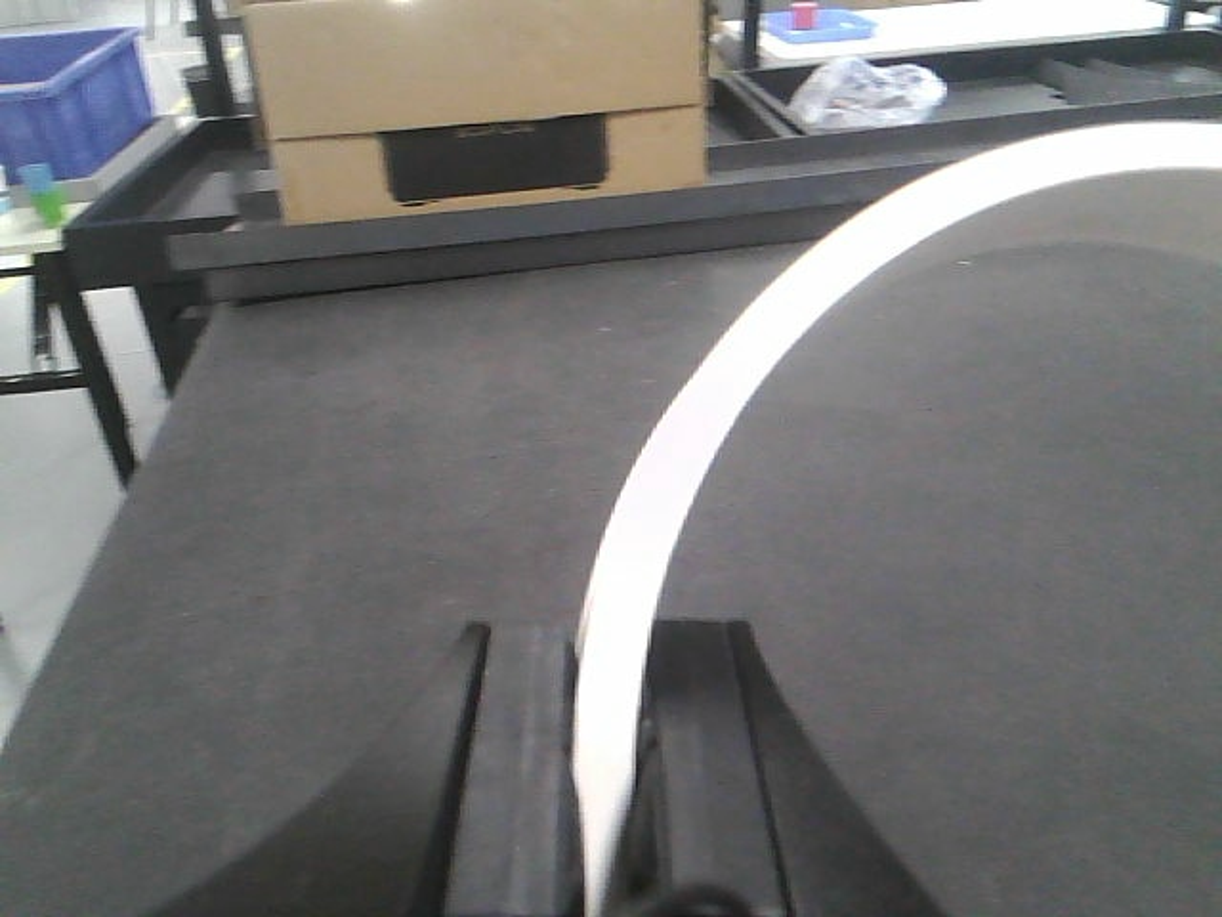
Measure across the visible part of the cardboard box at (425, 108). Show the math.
Real size: about 46.0 cm
Endpoints: (264, 111), (701, 103)
Size in pixels = sqrt((701 - 264)^2 + (111 - 103)^2) = 437 px
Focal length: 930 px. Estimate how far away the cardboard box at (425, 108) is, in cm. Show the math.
Distance from the camera = focal length * real size / size in pixels = 930 * 46.0 / 437 = 97.9 cm
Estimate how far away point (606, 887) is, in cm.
8.7
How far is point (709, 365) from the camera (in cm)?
11.4
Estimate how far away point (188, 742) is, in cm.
50.2
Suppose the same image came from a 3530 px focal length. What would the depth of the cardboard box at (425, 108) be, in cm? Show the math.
Distance from the camera = focal length * real size / size in pixels = 3530 * 46.0 / 437 = 371.6 cm
